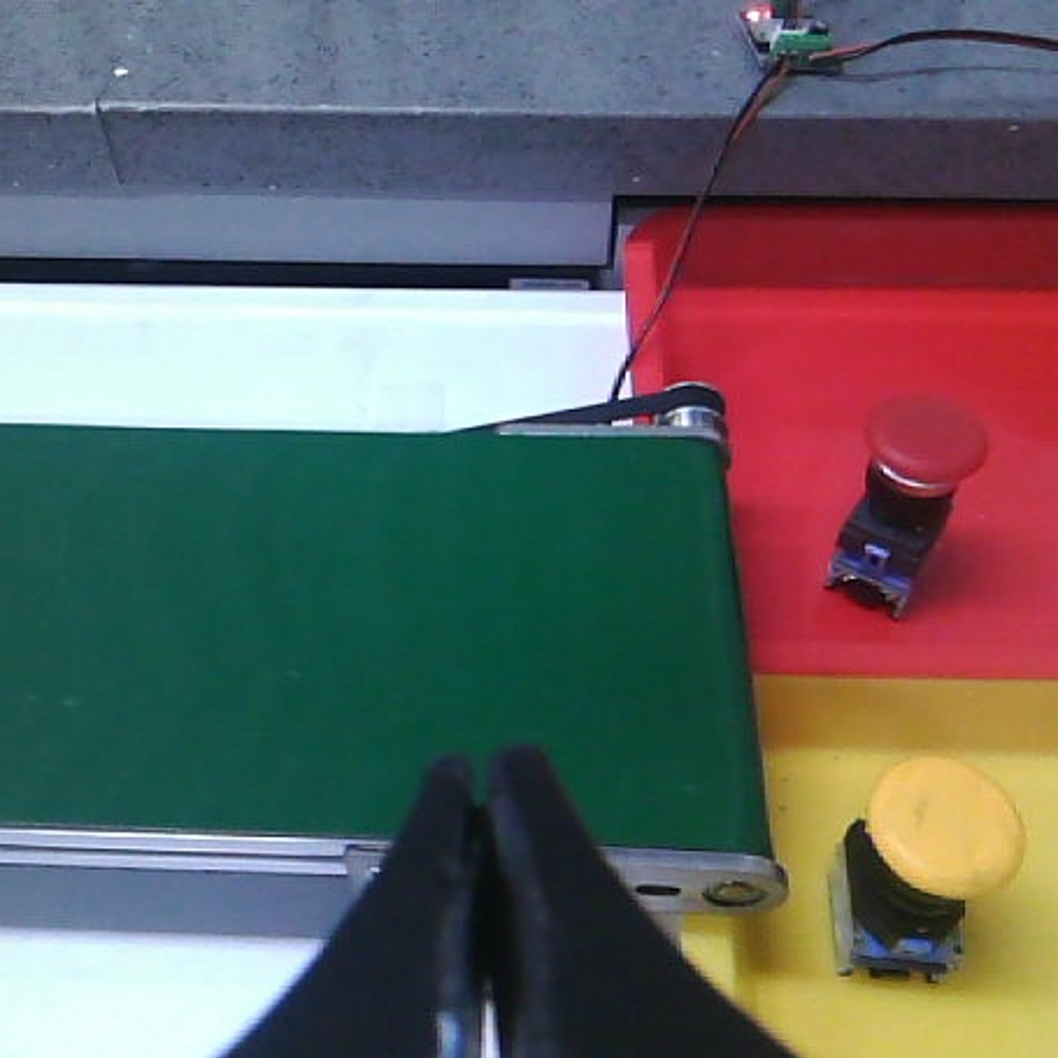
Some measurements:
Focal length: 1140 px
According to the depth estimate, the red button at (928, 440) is 369 millimetres from the camera.
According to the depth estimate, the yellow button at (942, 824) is 290 millimetres from the camera.
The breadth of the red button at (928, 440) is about 36 millimetres.
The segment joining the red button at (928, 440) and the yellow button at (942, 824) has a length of 133 millimetres.
